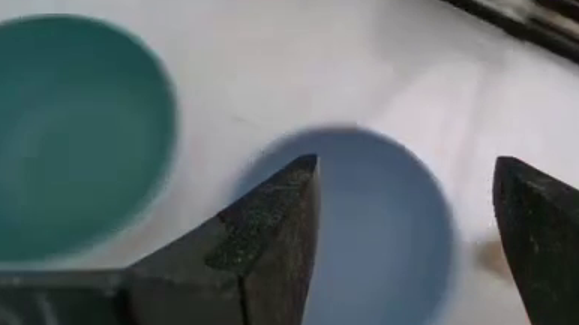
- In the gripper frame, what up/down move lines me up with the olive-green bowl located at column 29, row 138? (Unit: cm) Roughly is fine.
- Down by 9 centimetres.
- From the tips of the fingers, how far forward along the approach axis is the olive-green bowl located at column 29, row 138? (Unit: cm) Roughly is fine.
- 19 centimetres.
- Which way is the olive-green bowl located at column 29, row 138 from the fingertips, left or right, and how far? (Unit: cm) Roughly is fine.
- Left by 23 centimetres.
